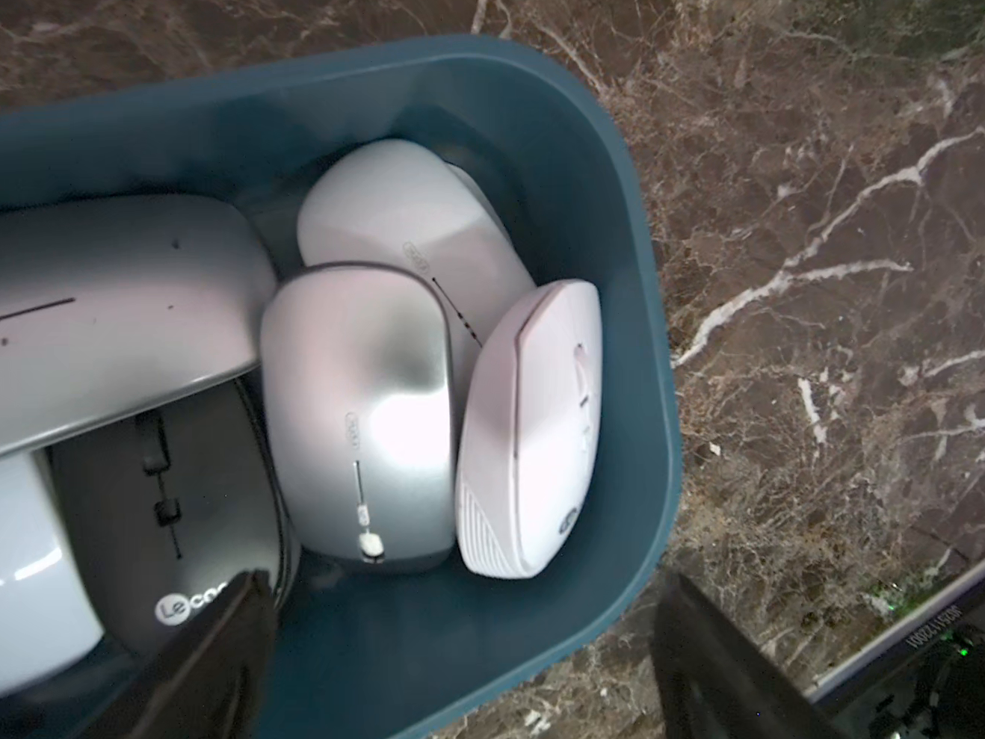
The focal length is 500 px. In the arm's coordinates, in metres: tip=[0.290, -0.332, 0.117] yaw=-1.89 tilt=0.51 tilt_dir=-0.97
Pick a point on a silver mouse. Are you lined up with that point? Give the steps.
Silver mouse: at (364, 412)
Going straight down, the gripper lands at: (398, 482)
Gap right in the image ≈ -0.010 m
Gap up in the image ≈ 0.021 m
Image right, in the arm's axes = (cos(yaw), sin(yaw)) = (cos(-1.89), sin(-1.89)) = (-0.314, -0.949)
Image up, in the arm's axes = (-sin(yaw), cos(yaw)) = (0.949, -0.314)
Move = gap right × image right + gap up × image up = -0.010 × (-0.314, -0.949) + 0.021 × (0.949, -0.314) = (0.023, 0.003) m
New position = tip + move = (0.290, -0.332) + (0.023, 0.003) = (0.313, -0.329) m
Distance to move = √(0.023² + 0.003²) = 0.023 m
Lined up (within 0.02 m)? 0.023 ≥ 0.02, so no
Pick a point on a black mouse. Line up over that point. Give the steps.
Black mouse: at (178, 512)
Going straight down, the gripper lands at: (398, 482)
Gap right in the image ≈ -0.062 m
Gap up in the image ≈ -0.007 m
Image right, in the arm's axes = (cos(yaw), sin(yaw)) = (cos(-1.89), sin(-1.89)) = (-0.314, -0.949)
Image up, in the arm's axes = (-sin(yaw), cos(yaw)) = (0.949, -0.314)
Move = gap right × image right + gap up × image up = -0.062 × (-0.314, -0.949) + (-0.007) × (0.949, -0.314) = (0.013, 0.061) m
New position = tip + move = (0.290, -0.332) + (0.013, 0.061) = (0.303, -0.271) m
Distance to move = √(0.013² + 0.061²) = 0.062 m
Lined up before the move (within 0.02 m)? 0.062 ≥ 0.02, so no
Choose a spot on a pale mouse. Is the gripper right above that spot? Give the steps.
Pale mouse: at (534, 427)
Going straight down, the gripper lands at: (398, 482)
Gap right in the image ≈ 0.034 m
Gap up in the image ≈ 0.019 m
Image right, in the arm's axes = (cos(yaw), sin(yaw)) = (cos(-1.89), sin(-1.89)) = (-0.314, -0.949)
Image up, in the arm's axes = (-sin(yaw), cos(yaw)) = (0.949, -0.314)
Move = gap right × image right + gap up × image up = 0.034 × (-0.314, -0.949) + 0.019 × (0.949, -0.314) = (0.007, -0.038) m
New position = tip + move = (0.290, -0.332) + (0.007, -0.038) = (0.297, -0.370) m
Distance to move = √(0.007² + (-0.038)²) = 0.039 m
Lined up (within 0.02 m)? 0.039 ≥ 0.02, so no
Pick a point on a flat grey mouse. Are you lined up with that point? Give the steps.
Flat grey mouse: at (15, 341)
Going straight down, the gripper lands at: (398, 482)
Gap right in the image ≈ -0.095 m
Gap up in the image ≈ 0.042 m
Image right, in the arm's axes = (cos(yaw), sin(yaw)) = (cos(-1.89), sin(-1.89)) = (-0.314, -0.949)
Image up, in the arm's axes = (-sin(yaw), cos(yaw)) = (0.949, -0.314)
Move = gap right × image right + gap up × image up = -0.095 × (-0.314, -0.949) + 0.042 × (0.949, -0.314) = (0.070, 0.077) m
New position = tip + move = (0.290, -0.332) + (0.070, 0.077) = (0.360, -0.255) m
Distance to move = √(0.070² + 0.077²) = 0.104 m
Lined up (within 0.02 m)? 0.104 ≥ 0.02, so no
